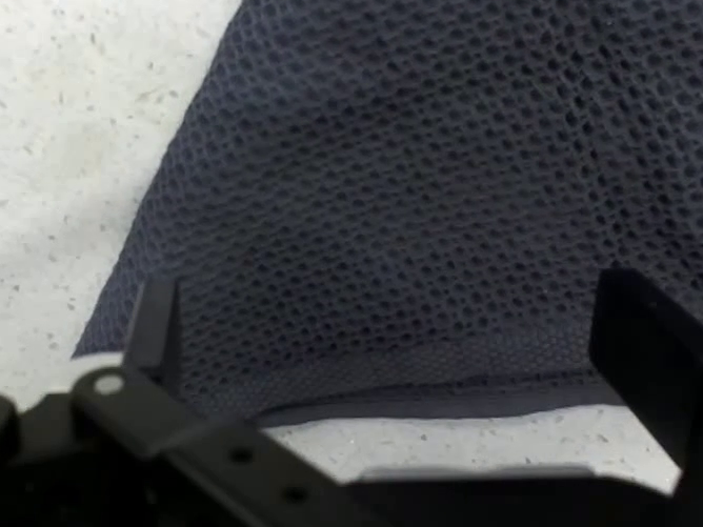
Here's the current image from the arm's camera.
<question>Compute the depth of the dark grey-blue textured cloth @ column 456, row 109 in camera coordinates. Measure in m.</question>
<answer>0.221 m</answer>
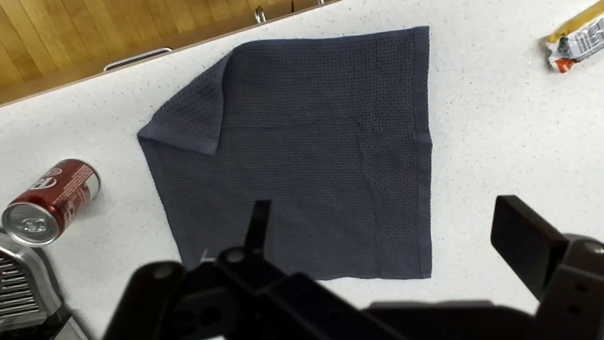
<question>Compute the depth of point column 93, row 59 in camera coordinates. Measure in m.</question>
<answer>1.286 m</answer>
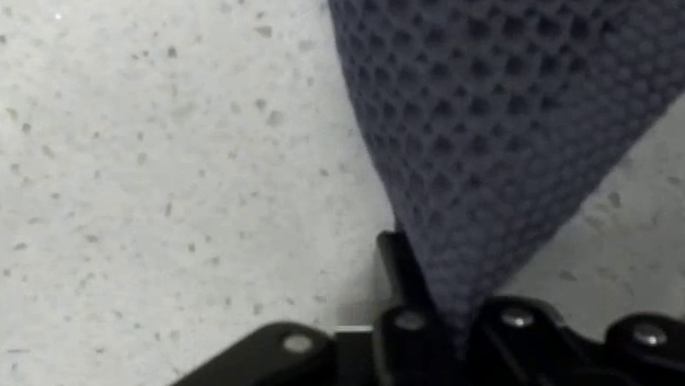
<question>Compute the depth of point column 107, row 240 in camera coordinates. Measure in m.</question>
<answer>0.193 m</answer>
